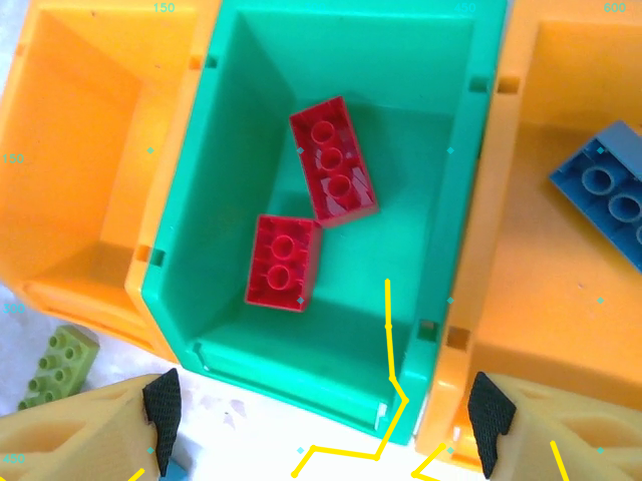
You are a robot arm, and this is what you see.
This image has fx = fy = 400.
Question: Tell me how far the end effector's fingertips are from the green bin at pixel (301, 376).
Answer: ~8.8 centimeters

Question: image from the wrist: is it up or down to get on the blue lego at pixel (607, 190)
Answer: Up

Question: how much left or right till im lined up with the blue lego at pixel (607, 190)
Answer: Right 12.5 centimeters

